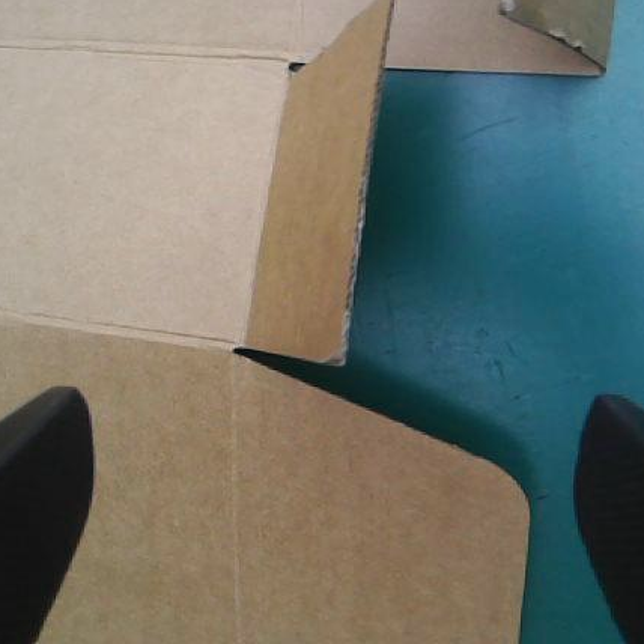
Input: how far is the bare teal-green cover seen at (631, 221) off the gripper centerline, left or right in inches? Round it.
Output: Right: 4 in
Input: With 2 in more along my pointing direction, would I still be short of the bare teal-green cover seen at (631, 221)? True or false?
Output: True
